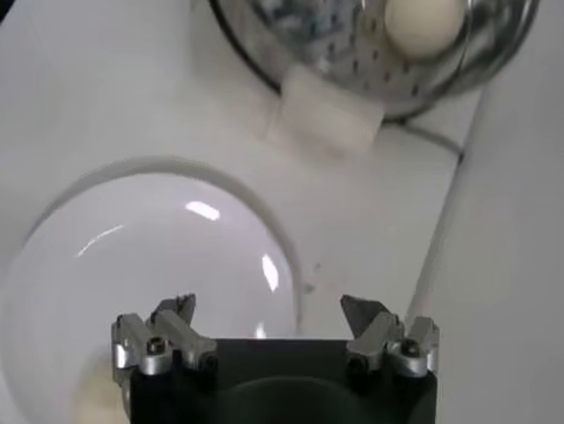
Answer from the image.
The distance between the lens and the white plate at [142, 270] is 422 millimetres.
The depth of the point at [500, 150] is 538 millimetres.
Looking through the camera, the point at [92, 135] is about 415 millimetres away.
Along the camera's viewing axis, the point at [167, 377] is 136 millimetres out.
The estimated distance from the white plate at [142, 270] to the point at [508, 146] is 492 millimetres.
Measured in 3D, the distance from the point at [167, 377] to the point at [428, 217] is 490 millimetres.
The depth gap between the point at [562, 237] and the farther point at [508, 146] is 123 millimetres.
